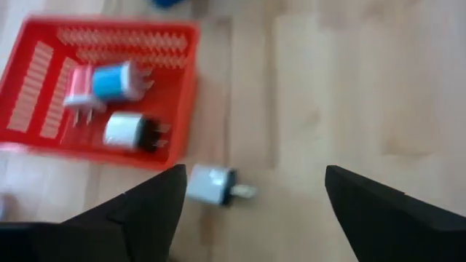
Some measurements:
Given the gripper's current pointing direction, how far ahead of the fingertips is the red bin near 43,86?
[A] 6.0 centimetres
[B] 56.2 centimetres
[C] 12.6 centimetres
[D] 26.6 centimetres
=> [C] 12.6 centimetres
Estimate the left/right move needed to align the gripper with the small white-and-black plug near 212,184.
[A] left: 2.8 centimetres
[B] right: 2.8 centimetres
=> [A] left: 2.8 centimetres
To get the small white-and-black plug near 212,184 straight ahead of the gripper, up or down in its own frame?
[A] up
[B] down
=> [B] down
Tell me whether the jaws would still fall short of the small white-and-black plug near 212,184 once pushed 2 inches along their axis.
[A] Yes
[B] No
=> [A] Yes
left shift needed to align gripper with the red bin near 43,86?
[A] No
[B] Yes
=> [B] Yes
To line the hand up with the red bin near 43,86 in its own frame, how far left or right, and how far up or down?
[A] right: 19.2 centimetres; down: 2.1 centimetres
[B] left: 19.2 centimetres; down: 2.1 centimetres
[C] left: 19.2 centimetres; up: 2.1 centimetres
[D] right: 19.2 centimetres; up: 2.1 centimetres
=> [C] left: 19.2 centimetres; up: 2.1 centimetres
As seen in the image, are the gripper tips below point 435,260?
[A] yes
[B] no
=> [B] no
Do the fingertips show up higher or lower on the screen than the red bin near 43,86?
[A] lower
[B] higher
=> [A] lower
